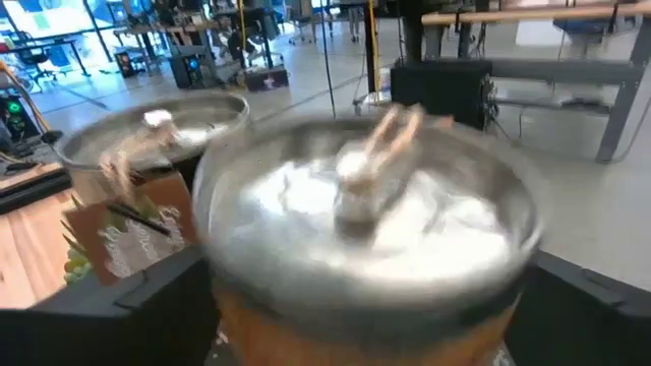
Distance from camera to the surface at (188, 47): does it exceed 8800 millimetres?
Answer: Nope.
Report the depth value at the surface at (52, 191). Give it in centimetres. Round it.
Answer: That's 60 centimetres.
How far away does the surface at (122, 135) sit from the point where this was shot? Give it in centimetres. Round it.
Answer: That's 13 centimetres.
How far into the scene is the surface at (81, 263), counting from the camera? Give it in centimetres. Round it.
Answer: Around 30 centimetres.
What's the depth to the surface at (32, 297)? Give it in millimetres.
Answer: It's about 379 millimetres away.
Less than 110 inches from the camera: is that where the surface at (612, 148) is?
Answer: Yep.
